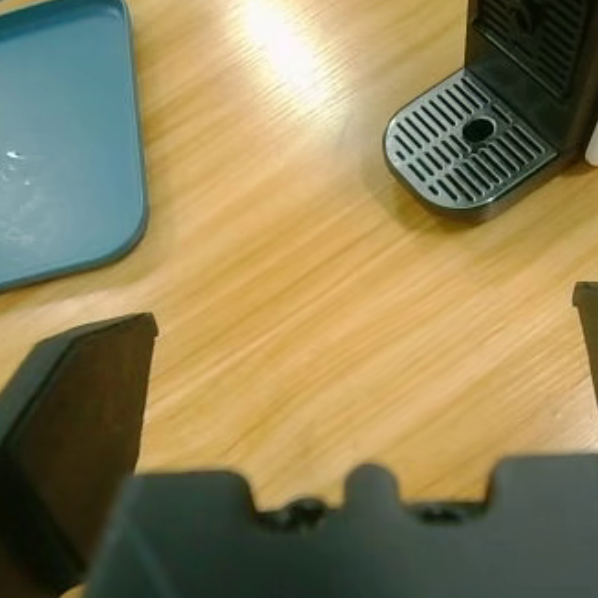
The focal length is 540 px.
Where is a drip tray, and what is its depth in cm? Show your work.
Position in the image: (459, 150)
Edge pixels: (419, 196), (506, 104)
Apparent size = sqrt((506 - 419)**2 + (196 - 104)**2) = 127 px
Real size ~ 7.6 cm
Distance from the camera = focal length * real size / apparent size = 540 * 7.6 / 127 = 32.3 cm
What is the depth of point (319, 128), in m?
0.355
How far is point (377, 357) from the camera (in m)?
0.298
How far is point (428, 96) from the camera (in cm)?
32.1
